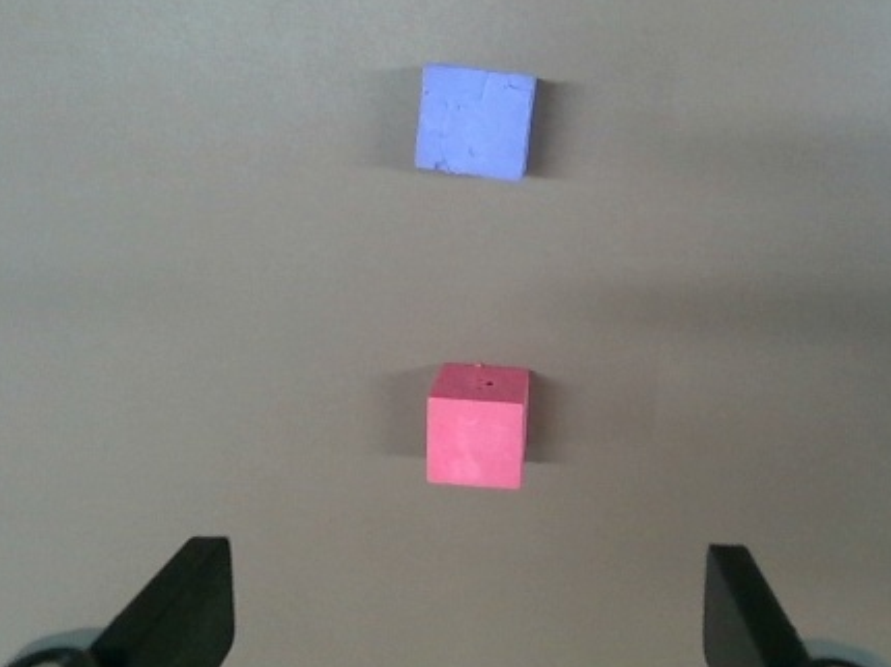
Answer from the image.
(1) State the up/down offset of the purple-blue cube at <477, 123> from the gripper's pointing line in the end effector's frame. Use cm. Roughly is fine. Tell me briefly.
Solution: Around 13 centimetres up, I think.
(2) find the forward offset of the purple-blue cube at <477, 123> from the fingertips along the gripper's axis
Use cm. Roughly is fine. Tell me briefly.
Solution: It's 30 centimetres.
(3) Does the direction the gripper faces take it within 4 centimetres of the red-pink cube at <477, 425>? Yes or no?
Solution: no
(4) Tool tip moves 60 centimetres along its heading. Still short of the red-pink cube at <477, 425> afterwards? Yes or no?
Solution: no
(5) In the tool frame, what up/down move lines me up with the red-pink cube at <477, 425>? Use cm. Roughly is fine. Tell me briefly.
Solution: It's 5 centimetres down.
